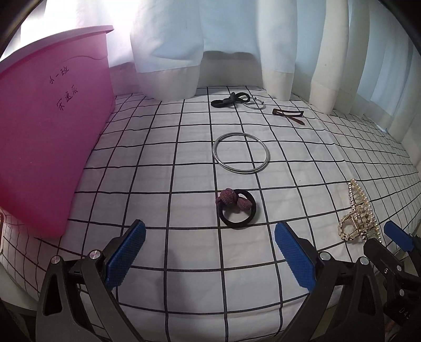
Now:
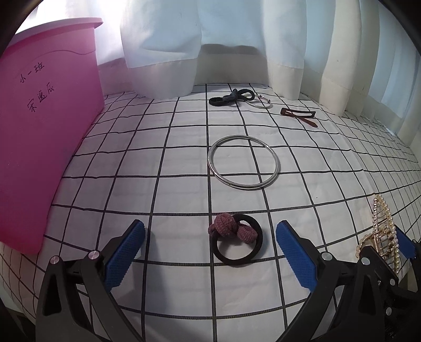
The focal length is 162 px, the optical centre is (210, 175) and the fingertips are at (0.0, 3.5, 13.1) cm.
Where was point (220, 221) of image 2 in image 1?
[224, 193]
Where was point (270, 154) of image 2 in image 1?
[262, 147]
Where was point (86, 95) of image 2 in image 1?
[101, 96]
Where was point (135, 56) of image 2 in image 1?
[145, 63]
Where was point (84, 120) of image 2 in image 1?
[99, 119]
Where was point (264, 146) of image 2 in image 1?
[257, 141]
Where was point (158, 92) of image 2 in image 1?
[165, 95]
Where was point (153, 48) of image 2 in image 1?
[162, 56]
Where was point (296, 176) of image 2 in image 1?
[283, 164]
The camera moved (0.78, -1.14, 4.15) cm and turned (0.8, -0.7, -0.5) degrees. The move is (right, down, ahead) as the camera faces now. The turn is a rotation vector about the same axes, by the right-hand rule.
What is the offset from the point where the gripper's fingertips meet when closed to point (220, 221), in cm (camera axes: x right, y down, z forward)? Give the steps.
Same point in image 1: (224, 193)
Lens distortion: small
Corrected for the turn = (224, 193) rotated by (-0.8, 0.7, 0.5) degrees = (226, 195)
Disparity in y = 195 - 221 = -26 px
Pixels from centre = 195 - 175 = 20 px
Depth = (focal length * move down - pixels from centre * move ahead) / disparity = (162 * (-1.14) - 20 * 4.15) / (-26) = (-184.68 - 83) / (-26) = -267.68 / (-26) = 10.3 cm
Right of the camera = (x - centre x) * depth / focal length = (220 - 210) * 10.3 / 162 = 0.6 cm
Down from the camera = (y - centre y) * depth / focal length = (221 - 175) * 10.3 / 162 = 2.9 cm
Offset = (right, down, depth) - fingertips = (0.6, 2.9, 10.3) - (0.0, 3.5, 13.1) = (0.6, -0.6, -2.8) cm
Is that point where the fingertips would close? maybe
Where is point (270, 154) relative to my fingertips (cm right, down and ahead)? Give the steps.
Same point in image 1: (262, 147)
Lens distortion: small
Corrected for the turn = (262, 147) rotated by (-0.8, 0.7, 0.5) degrees = (264, 150)
Disparity in x = 264 - 270 = -6 px, too small to triangulate
Estimated depth: about 16.3 cm
Right of the camera: about 6.4 cm
Down from the camera: about -2.3 cm
Offset = (right, down, depth) - fingertips = (6.4, -2.3, 16.3) - (0.0, 3.5, 13.1) = (6.4, -5.8, 3.2) cm
Is that point where the fingertips would close? no
